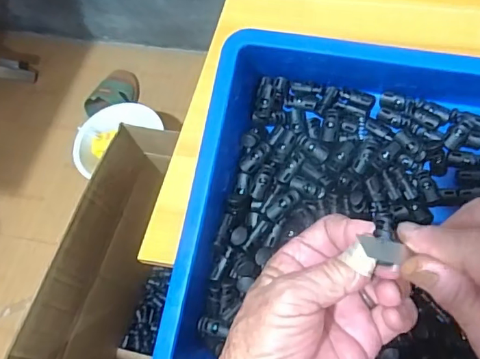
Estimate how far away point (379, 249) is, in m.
0.262
